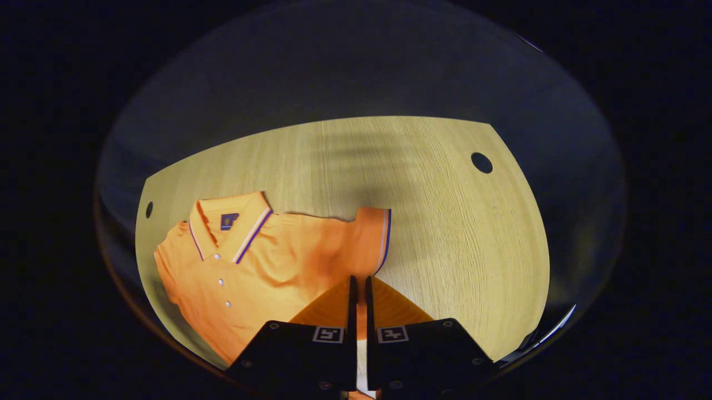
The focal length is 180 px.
Calculate the distance from the spot at pixel x=483, y=119 to the spot at pixel x=280, y=101. I need it in inches. Just the number.
Answer:
17.7
From this vantage point, how far off is the orange polo shirt seen at x=261, y=261 (inches)? Just the number. If it isn't there, say 'none'.
Answer:
8.1
How far off is the spot at pixel x=240, y=126 from the wooden desk seen at x=445, y=222 (inches)? Just the number. If it isn't there, say 'none'.
Answer:
16.6
